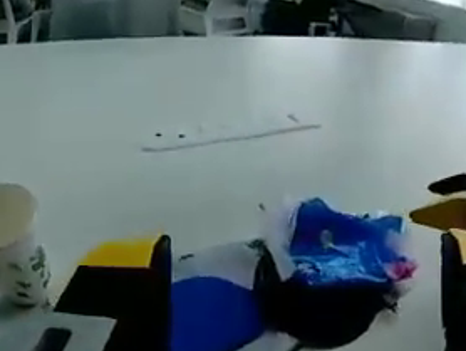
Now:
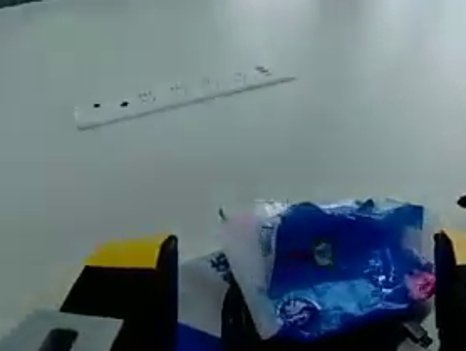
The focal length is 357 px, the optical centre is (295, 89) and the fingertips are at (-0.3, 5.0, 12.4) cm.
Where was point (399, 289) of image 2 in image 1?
[380, 270]
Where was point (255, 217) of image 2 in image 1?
[283, 205]
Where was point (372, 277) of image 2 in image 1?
[360, 260]
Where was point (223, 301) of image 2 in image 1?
[256, 266]
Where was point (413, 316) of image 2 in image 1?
[389, 290]
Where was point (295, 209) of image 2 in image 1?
[310, 202]
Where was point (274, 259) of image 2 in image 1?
[294, 231]
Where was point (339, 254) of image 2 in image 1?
[337, 240]
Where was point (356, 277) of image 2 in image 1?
[348, 257]
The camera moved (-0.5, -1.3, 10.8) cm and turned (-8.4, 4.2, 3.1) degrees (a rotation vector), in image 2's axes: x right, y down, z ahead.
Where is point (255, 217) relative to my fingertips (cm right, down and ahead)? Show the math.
Match in image 1: (283, 205)
Lens distortion: small
Corrected for the turn = (283, 205) rotated by (8.4, -4.2, -3.1) degrees = (262, 151)
Shift in y = 151 − 217 = -66 px
Pixels from centre = 151 − 89 = 62 px
Depth = (focal length × move down − pixels from centre × move ahead) / shift = (357 × (-1.3) − 62 × 10.8) / (-66) = (-464.1 − 669.6) / (-66) = -1133.7 / (-66) = 17.2 cm
Right of the camera ≈ -2.0 cm
Down from the camera ≈ 6.5 cm
Offset = (right, down, depth) − fingertips = (-2.0, 6.5, 17.2) − (-0.3, 5.0, 12.4) = (-1.7, 1.5, 4.8) cm
If I closed now, would that point be between the fingertips? no
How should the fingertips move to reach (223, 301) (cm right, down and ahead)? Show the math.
Match in image 1: (256, 266)
Lens distortion: too large to triangulate
Depth by eye ≈ 16.9 cm
Right of the camera ≈ -4.0 cm
Down from the camera ≈ 11.7 cm
Offset = (right, down, depth) − fingertips = (-4.0, 11.7, 16.9) − (-0.3, 5.0, 12.4) = (-3.7, 6.7, 4.5) cm
If I closed now, would that point be between the fingertips? no
